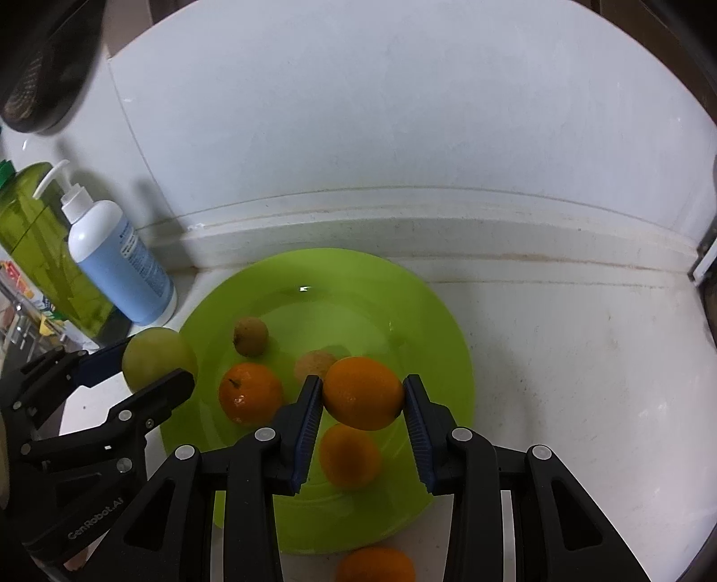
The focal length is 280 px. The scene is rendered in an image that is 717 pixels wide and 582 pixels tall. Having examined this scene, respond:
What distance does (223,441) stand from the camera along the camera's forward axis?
0.152 meters

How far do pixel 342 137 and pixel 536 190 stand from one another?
0.163 metres

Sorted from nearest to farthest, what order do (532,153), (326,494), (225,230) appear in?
(326,494)
(532,153)
(225,230)

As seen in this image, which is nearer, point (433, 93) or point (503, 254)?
point (433, 93)

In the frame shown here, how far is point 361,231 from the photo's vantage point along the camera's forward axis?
0.220m

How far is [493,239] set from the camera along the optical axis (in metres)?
0.216

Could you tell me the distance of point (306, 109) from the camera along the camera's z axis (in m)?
0.148

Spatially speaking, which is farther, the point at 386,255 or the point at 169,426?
the point at 386,255

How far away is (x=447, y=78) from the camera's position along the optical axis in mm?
124

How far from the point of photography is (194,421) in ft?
0.507

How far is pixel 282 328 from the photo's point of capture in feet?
0.660

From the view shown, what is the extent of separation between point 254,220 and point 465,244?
18.5 cm

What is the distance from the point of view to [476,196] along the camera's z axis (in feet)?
0.650

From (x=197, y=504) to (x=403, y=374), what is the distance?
0.466ft

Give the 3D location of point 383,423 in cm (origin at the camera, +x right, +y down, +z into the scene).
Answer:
(0.9, 4.7, 10.5)

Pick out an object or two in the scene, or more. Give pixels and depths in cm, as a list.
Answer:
- smooth oval orange citrus [363,393]: 10.2 cm
- white worktop [560,381]: 16.1 cm
- shallow round lime-green plastic plate [403,314]: 18.9 cm

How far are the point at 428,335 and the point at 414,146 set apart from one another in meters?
0.133

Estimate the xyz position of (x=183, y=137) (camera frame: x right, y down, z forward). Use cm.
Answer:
(-14.0, -13.4, 15.2)
